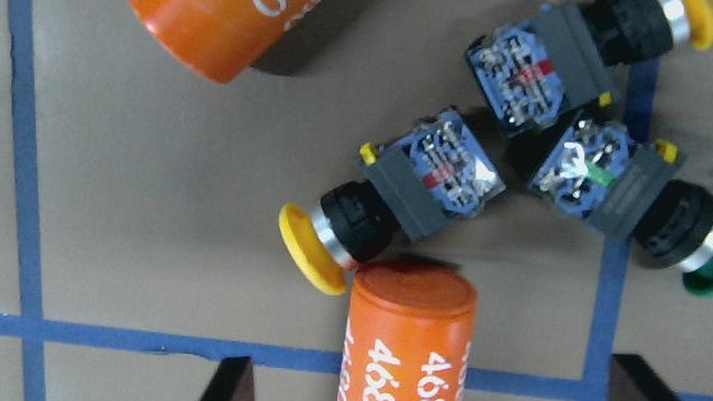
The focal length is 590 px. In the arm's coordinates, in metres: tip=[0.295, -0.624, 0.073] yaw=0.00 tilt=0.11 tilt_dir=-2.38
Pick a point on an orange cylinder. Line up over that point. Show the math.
Orange cylinder: pixel (405, 367)
Spot straight below the gripper: (435, 300)
Offset right in the image ≈ -0.010 m
Offset up in the image ≈ -0.020 m
Image right, in the arm's axes = (cos(yaw), sin(yaw)) = (cos(0.00), sin(0.00)) = (1.000, 0.000)
Image up, in the arm's axes = (-sin(yaw), cos(yaw)) = (0.000, 1.000)
Move = offset right × image right + offset up × image up = -0.010 × (1.000, 0.000) + (-0.020) × (0.000, 1.000) = (-0.010, -0.020) m
New position = tip + move = (0.295, -0.624) + (-0.010, -0.020) = (0.285, -0.644) m
Length of the move = √((-0.010)² + (-0.020)²) = 0.022 m
Lined up already (within 0.02 m)? 0.022 ≥ 0.02, so no
